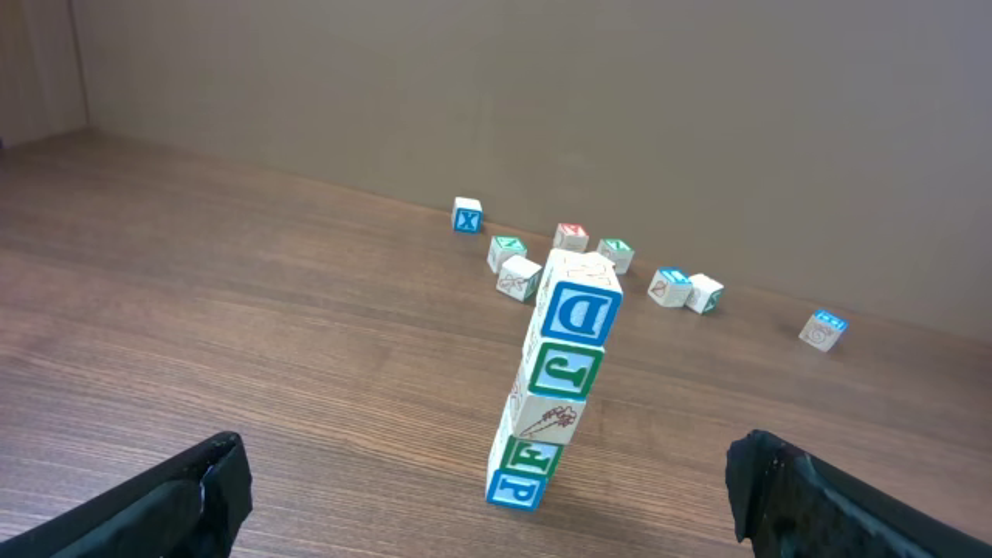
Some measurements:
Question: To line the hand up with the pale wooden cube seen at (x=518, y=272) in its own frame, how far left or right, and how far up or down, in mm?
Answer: right: 20 millimeters; down: 128 millimeters

